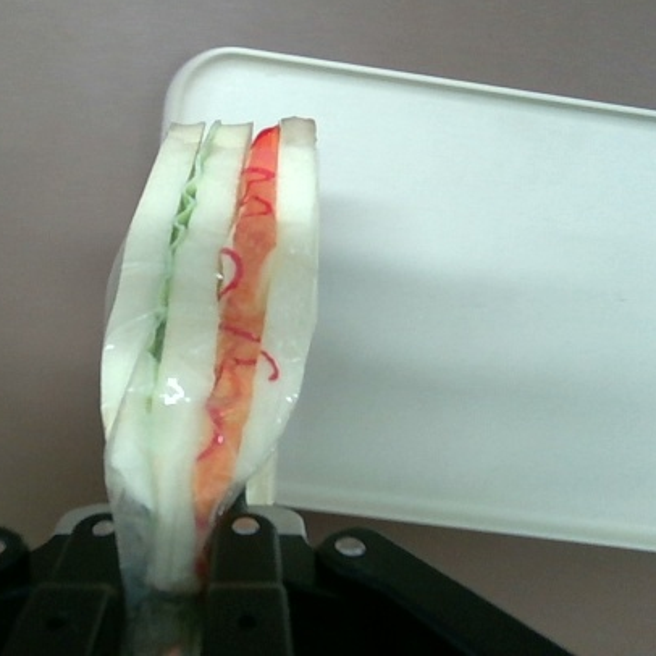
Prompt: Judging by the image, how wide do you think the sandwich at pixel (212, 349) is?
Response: Approximately 5 centimeters

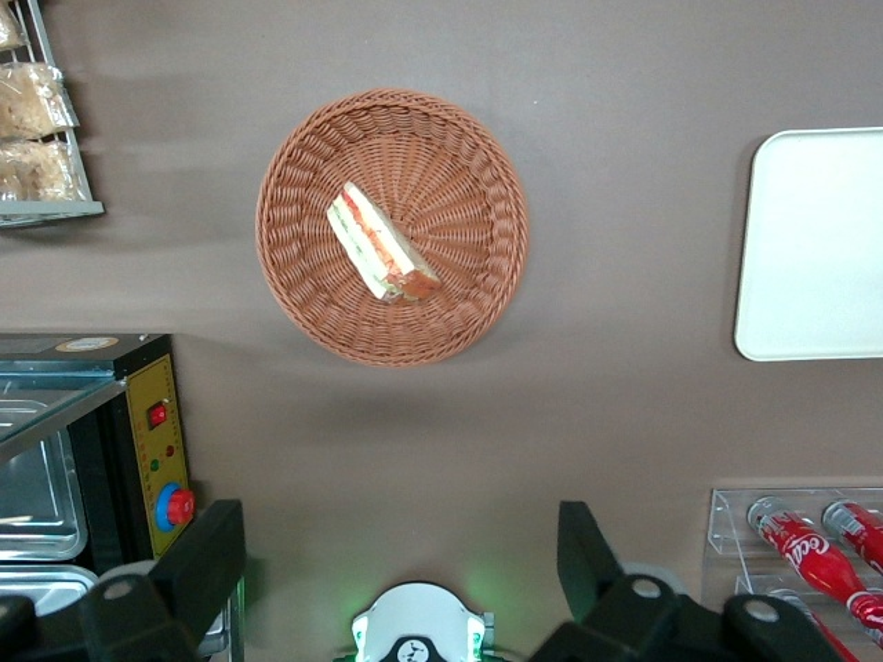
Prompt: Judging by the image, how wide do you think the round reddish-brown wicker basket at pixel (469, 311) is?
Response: Approximately 29 centimeters

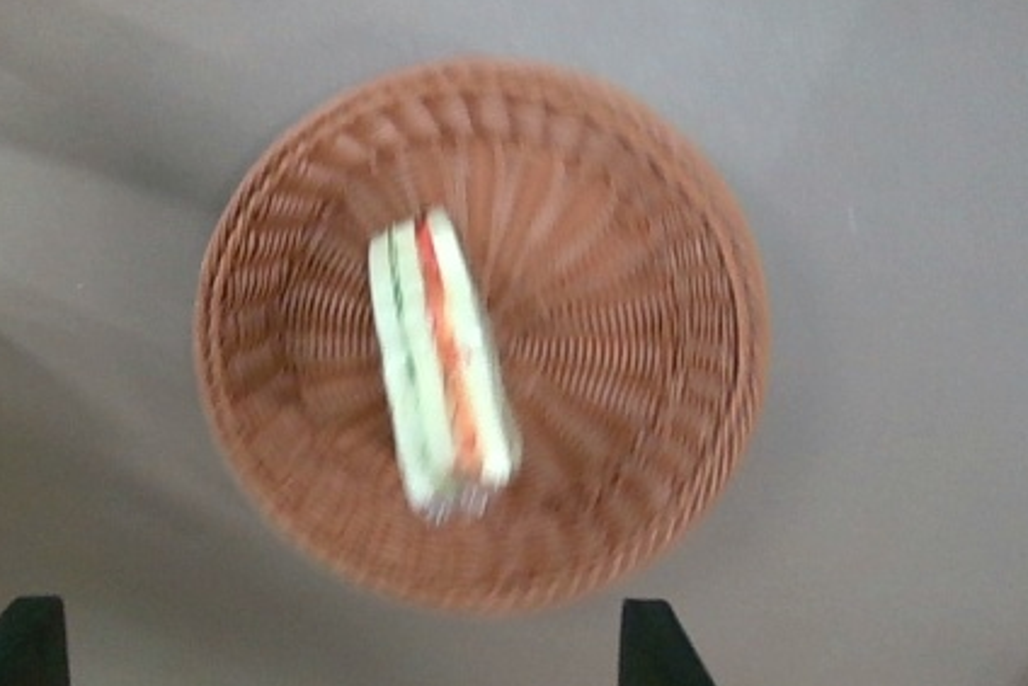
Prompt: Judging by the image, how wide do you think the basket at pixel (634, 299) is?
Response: Approximately 29 centimeters

